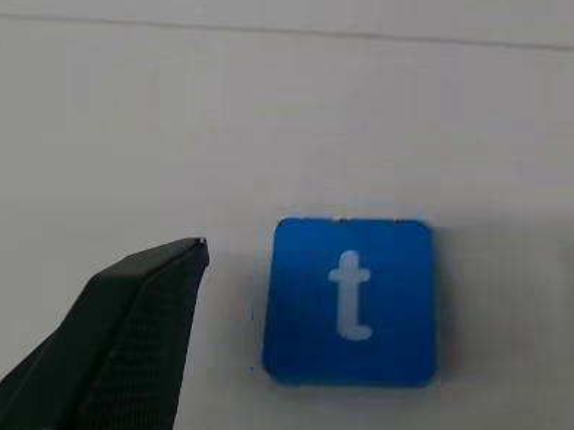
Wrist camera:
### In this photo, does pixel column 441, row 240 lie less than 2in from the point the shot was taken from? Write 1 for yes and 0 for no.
0

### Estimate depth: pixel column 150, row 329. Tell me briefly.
Somewhere near 3in.

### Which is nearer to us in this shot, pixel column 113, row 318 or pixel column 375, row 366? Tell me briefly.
It looks like pixel column 113, row 318 is nearer.

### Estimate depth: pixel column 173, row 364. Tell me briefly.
Estimated at 3in.

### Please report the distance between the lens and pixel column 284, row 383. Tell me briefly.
Its depth is about 4in.

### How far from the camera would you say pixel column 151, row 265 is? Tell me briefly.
Pixel column 151, row 265 sits about 3in away.

